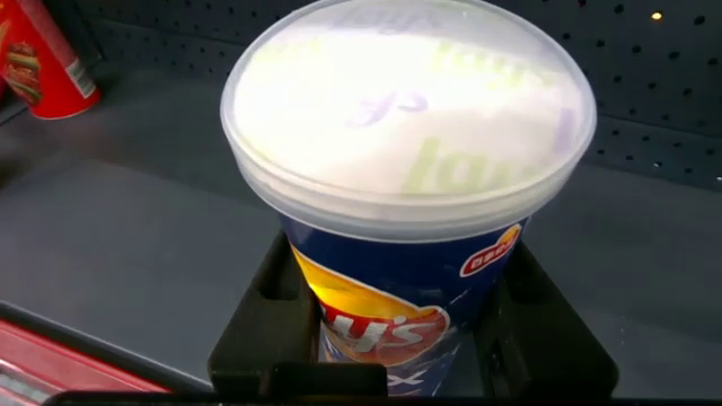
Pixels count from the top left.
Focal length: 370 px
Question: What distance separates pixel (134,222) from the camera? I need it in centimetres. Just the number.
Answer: 29.9

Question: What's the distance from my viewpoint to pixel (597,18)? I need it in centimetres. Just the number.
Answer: 27.7

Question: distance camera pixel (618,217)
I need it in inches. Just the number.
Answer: 12.6

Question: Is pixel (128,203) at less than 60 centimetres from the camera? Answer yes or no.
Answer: Yes.

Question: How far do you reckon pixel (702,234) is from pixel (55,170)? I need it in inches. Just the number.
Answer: 22.2

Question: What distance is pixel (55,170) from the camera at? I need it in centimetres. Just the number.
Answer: 33.3

